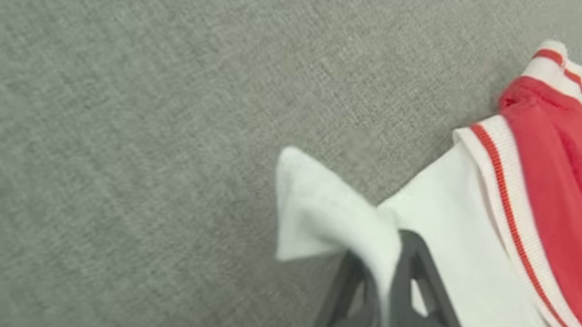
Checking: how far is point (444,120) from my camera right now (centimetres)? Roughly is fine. 17 cm.
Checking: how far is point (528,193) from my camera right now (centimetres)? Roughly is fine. 16 cm.
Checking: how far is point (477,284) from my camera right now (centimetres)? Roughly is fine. 15 cm.
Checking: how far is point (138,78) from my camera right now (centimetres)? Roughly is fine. 13 cm.
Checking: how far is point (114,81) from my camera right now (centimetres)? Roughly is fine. 12 cm.
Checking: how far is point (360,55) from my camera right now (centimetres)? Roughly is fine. 16 cm.
